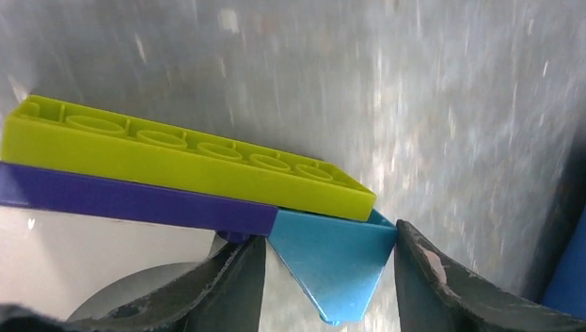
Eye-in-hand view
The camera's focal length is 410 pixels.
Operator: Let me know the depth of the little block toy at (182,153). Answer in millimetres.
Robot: 101 mm.
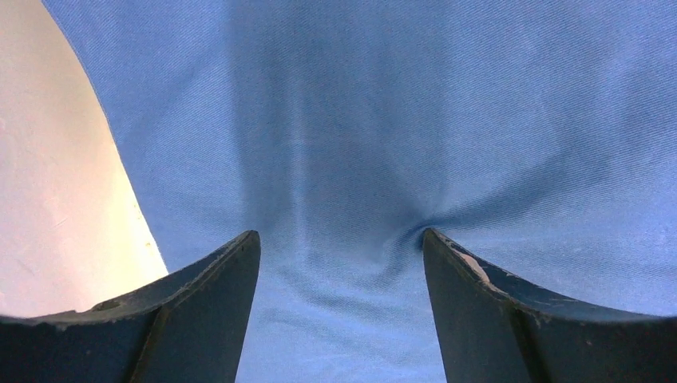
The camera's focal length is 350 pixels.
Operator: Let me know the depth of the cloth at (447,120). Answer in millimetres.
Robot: 127 mm.
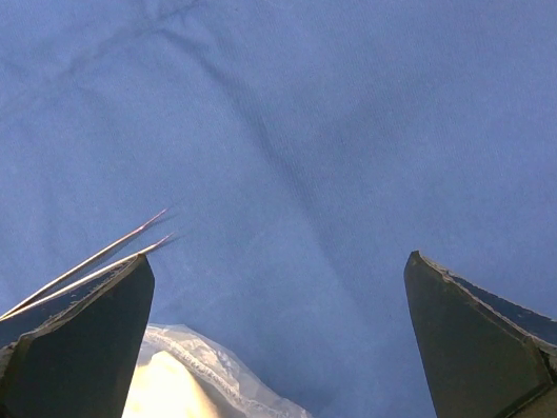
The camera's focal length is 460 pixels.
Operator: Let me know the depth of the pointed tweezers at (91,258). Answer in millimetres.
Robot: 223 mm.
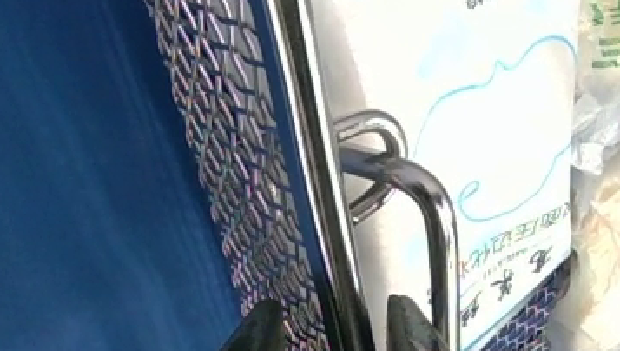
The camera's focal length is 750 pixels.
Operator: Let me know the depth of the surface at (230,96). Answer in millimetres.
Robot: 123 mm.
